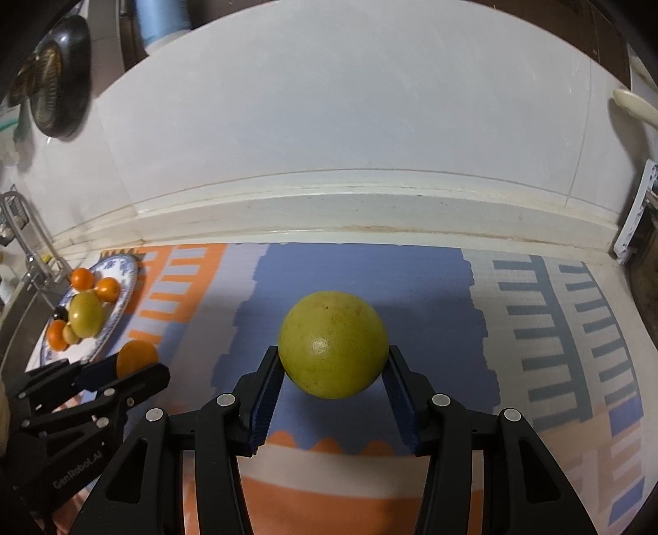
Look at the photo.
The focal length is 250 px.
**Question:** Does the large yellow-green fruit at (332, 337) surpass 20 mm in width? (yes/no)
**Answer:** yes

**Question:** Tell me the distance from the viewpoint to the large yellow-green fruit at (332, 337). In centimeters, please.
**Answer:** 8.9 cm

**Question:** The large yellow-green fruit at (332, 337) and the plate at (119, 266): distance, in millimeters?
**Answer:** 339 mm

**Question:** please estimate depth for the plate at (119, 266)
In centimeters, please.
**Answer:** 25.6 cm

